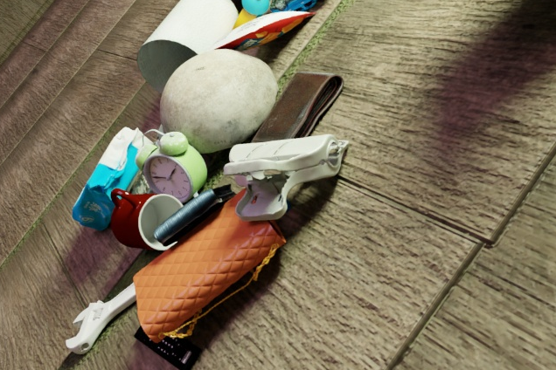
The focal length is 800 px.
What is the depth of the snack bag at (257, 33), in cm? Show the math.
Endpoints: (218, 48), (303, 11)
Real size ≈ 13.9 cm
Apparent size = √((303 − 218)² + (48 − 11)²) = 93 px
Distance = focal length × real size / apparent size = 800 × 13.9 / 93 = 119.6 cm
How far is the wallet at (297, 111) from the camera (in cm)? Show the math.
Endpoints: (252, 141), (341, 77)
Real size ≈ 14.0 cm
Apparent size = √((341 − 252)² + (141 − 77)²) = 110 px
Distance = focal length × real size / apparent size = 800 × 14.0 / 110 = 101.8 cm
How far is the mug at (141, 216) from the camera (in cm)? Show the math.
Endpoints: (113, 203), (182, 203)
Real size ≈ 9.2 cm
Apparent size = 182 − 113 = 69 px
Distance = focal length × real size / apparent size = 800 × 9.2 / 69 = 106.7 cm
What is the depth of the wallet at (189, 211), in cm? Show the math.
Endpoints: (157, 241), (229, 184)
Real size ≈ 10.9 cm
Apparent size = √((229 − 157)² + (241 − 184)²) = 92 px
Distance = focal length × real size / apparent size = 800 × 10.9 / 92 = 94.8 cm
